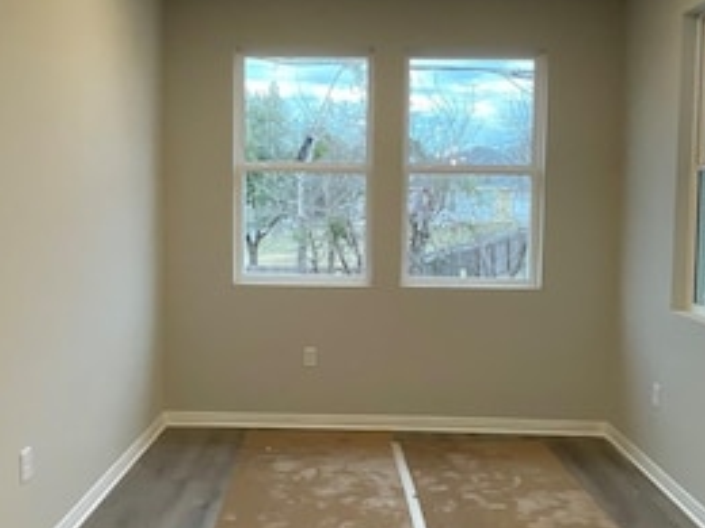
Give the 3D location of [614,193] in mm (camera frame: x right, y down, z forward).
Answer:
(1606, -436, 4737)

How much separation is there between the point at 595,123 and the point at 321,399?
240 cm

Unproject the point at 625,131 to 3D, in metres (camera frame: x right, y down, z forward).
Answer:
(1.64, -0.80, 4.65)

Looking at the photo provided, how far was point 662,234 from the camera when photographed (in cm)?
406

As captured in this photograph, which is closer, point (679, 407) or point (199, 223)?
point (679, 407)

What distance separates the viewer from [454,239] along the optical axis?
4872mm

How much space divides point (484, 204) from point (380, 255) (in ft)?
2.40

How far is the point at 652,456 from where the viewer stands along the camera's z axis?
4140 mm

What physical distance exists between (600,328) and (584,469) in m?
0.97

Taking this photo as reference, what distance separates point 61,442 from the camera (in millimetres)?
3155

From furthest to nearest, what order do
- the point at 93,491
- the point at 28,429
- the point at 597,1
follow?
1. the point at 597,1
2. the point at 93,491
3. the point at 28,429

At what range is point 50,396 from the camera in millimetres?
3020

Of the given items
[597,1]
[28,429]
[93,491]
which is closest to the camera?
[28,429]

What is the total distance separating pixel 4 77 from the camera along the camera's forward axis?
2579mm

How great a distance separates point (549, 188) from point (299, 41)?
177cm

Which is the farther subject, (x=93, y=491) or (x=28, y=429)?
(x=93, y=491)

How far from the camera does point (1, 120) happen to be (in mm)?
2566

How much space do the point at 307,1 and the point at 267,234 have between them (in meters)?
1.45

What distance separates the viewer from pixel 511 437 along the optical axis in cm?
473

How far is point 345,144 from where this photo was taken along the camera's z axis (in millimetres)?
4824

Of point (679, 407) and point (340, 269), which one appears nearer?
point (679, 407)

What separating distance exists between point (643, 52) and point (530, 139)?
830mm

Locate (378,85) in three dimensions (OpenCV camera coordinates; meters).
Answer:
(0.16, -1.10, 4.70)
